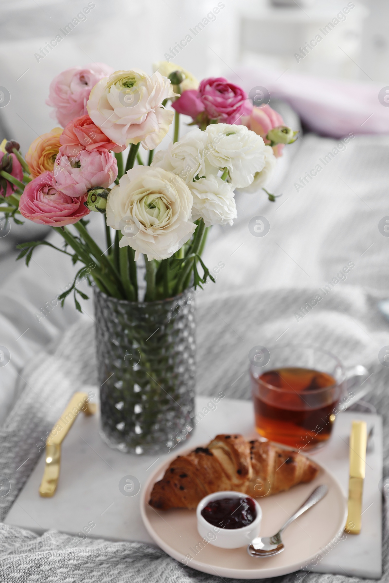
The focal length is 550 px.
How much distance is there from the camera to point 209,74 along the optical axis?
8.76 ft

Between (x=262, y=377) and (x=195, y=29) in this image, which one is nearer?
(x=262, y=377)

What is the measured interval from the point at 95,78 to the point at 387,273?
80cm

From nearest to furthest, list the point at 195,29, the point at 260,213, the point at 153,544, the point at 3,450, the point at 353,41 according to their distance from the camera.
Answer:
the point at 153,544
the point at 3,450
the point at 260,213
the point at 195,29
the point at 353,41

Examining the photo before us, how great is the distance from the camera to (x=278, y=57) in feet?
11.0

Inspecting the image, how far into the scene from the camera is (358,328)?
0.97m

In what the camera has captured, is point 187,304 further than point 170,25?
No

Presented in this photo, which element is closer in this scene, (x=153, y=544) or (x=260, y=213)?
(x=153, y=544)

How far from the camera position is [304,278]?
1178 millimetres

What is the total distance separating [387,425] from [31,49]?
1147 millimetres

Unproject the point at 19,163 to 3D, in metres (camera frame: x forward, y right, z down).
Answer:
(0.55, -0.17, -0.13)

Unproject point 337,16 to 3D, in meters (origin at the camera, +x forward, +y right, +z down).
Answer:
(2.81, 0.73, -1.40)

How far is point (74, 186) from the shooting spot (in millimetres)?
463

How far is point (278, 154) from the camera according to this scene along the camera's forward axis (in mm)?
601

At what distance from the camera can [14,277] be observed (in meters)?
1.03

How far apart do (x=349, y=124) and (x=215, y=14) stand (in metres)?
1.25

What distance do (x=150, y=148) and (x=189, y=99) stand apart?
91 millimetres

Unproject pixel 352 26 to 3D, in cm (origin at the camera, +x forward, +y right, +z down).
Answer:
(307, 88, -147)

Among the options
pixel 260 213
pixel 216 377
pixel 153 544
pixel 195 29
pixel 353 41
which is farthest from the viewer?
pixel 353 41

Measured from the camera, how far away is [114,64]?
1549 mm

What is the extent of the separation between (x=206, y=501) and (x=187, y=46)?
237cm

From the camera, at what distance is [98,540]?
59cm

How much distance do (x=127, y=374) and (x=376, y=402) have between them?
1.32 feet
